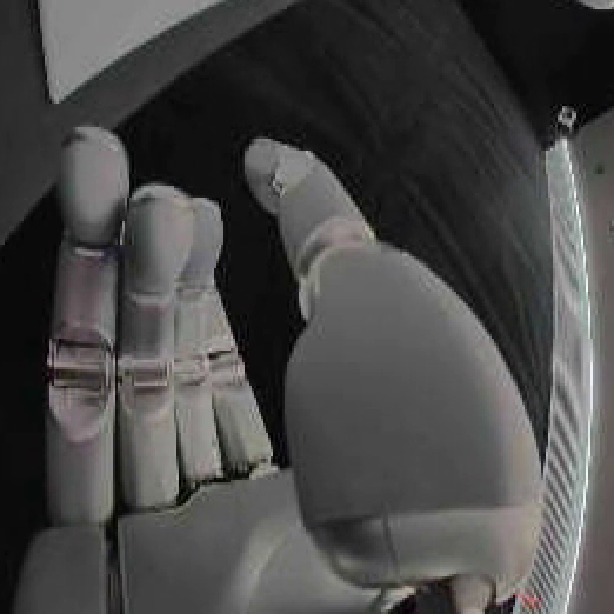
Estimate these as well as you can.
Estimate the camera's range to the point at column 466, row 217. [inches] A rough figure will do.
47 in

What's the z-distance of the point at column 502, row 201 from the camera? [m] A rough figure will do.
1.41 m

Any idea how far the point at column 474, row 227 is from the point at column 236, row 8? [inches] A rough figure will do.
48 in

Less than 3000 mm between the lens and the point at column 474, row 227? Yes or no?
yes

